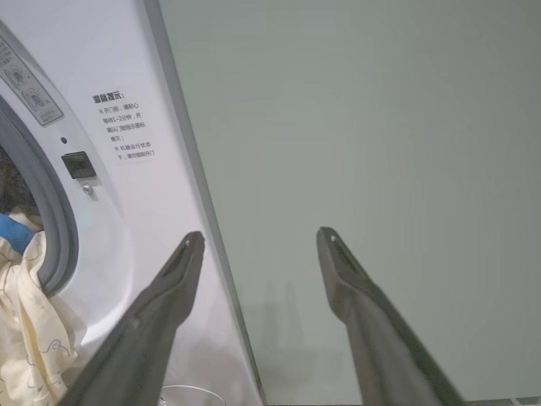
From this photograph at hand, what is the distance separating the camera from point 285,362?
34.7cm

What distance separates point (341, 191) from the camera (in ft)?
0.706

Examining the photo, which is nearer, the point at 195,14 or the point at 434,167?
the point at 195,14

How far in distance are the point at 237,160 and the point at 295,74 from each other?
0.071 metres

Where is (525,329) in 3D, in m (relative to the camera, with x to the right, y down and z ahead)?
(0.286, 0.141, 0.304)

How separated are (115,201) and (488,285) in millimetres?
364

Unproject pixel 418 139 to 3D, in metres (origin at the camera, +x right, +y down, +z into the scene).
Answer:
(0.103, -0.044, 0.193)

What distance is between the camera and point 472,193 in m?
0.215

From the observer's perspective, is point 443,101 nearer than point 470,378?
Yes

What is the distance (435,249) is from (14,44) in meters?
0.365

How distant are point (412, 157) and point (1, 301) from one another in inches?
18.76

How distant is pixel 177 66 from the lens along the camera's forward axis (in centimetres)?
17.0

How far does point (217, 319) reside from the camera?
30.7 centimetres

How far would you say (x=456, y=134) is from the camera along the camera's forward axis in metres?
0.191

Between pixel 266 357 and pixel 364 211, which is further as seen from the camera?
pixel 266 357

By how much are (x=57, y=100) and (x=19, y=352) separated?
35.3 cm

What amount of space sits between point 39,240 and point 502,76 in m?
0.496

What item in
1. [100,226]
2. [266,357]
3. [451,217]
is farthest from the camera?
[266,357]

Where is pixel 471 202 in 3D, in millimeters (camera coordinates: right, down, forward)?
(159, 0, 220)

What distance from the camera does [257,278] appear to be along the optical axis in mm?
268

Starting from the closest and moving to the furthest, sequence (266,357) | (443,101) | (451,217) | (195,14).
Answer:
1. (195,14)
2. (443,101)
3. (451,217)
4. (266,357)

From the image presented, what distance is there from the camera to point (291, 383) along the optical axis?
0.377 meters

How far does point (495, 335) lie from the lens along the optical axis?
1.016ft
